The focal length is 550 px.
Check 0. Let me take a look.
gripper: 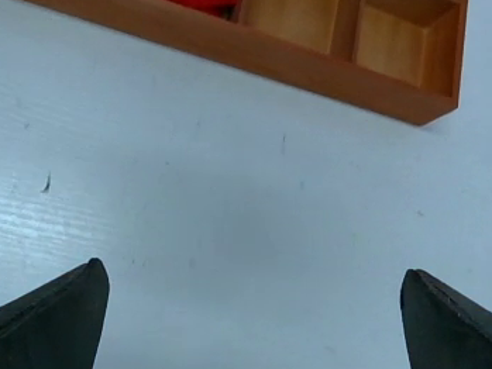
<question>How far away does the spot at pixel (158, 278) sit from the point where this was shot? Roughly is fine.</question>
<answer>365 millimetres</answer>
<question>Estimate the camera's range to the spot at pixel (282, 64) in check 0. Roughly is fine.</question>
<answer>392 millimetres</answer>
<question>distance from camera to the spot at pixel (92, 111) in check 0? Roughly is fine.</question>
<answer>374 millimetres</answer>
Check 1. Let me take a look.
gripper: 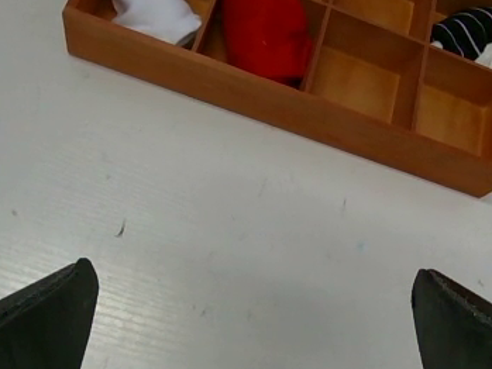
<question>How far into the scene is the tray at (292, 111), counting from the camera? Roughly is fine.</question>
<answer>407 millimetres</answer>
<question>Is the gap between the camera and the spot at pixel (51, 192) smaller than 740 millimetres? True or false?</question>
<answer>true</answer>
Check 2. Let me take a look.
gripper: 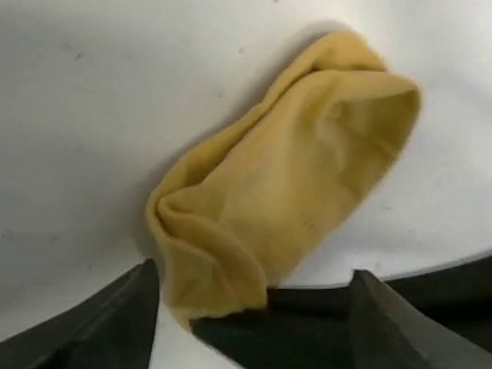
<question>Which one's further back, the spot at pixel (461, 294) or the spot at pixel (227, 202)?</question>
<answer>the spot at pixel (227, 202)</answer>
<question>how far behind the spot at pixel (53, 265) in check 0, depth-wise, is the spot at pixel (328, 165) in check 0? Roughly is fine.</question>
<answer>70 millimetres</answer>
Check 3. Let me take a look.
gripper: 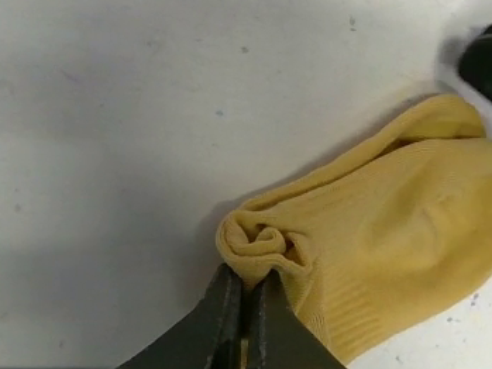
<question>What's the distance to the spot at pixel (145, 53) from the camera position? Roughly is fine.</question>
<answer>131 millimetres</answer>
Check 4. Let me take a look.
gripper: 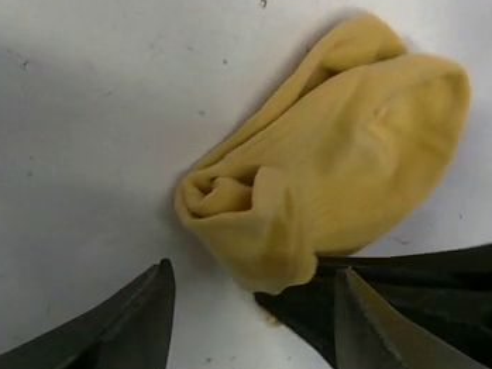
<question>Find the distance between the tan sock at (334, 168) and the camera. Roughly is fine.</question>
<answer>187 millimetres</answer>
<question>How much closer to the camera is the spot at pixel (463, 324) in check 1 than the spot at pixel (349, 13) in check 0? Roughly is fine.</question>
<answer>315 millimetres</answer>
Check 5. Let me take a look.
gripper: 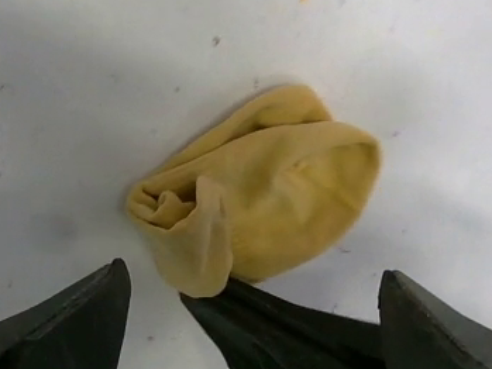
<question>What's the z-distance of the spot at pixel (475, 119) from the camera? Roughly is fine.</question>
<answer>329 millimetres</answer>
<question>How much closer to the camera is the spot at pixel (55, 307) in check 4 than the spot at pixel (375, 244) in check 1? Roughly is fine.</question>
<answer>257 millimetres</answer>
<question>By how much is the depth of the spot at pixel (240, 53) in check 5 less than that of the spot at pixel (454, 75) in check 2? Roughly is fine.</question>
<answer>77 millimetres</answer>
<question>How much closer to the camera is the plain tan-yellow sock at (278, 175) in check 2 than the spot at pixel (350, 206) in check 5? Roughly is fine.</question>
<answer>41 millimetres</answer>
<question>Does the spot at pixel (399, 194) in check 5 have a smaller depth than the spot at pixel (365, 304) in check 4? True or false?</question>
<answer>false</answer>
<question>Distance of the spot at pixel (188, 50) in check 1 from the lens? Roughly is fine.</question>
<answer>403 millimetres</answer>
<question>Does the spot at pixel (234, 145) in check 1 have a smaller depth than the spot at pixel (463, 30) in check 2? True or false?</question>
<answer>false</answer>
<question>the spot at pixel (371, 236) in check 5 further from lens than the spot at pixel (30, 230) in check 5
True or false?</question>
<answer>true</answer>
